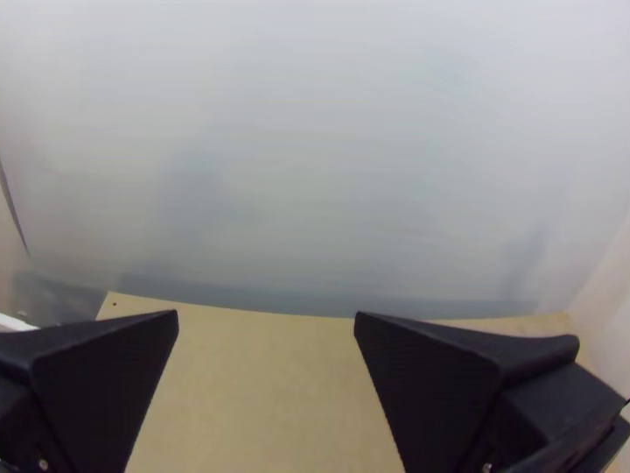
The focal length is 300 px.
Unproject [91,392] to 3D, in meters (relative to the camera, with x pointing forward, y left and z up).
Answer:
(0.046, 0.048, -0.035)

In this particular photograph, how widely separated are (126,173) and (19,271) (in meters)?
0.575

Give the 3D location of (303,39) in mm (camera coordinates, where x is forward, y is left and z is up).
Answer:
(358, 6, 274)

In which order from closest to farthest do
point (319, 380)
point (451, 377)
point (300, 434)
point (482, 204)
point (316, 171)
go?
point (451, 377) → point (300, 434) → point (319, 380) → point (316, 171) → point (482, 204)

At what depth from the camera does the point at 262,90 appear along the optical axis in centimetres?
39.9

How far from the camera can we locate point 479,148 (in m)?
0.480

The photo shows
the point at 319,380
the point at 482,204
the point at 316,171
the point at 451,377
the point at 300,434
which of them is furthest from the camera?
the point at 482,204

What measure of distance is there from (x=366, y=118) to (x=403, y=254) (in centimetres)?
30.0

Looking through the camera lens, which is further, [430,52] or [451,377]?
[430,52]

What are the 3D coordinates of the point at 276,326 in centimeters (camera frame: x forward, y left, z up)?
(48.5, 6.1, -15.0)

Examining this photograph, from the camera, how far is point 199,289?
2.074ft

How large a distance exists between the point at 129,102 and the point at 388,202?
1.554 feet

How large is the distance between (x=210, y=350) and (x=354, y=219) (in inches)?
13.29

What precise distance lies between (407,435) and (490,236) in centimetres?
66.0

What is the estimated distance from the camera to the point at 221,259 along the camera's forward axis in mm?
584

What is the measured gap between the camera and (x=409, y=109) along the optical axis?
0.433 metres

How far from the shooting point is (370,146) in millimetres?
470

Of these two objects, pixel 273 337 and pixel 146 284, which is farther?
pixel 146 284

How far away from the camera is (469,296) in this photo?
0.732 metres

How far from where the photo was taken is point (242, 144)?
1.470 feet

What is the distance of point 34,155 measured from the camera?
0.389 metres

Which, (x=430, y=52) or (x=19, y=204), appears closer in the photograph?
(x=430, y=52)

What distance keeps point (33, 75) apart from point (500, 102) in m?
0.830
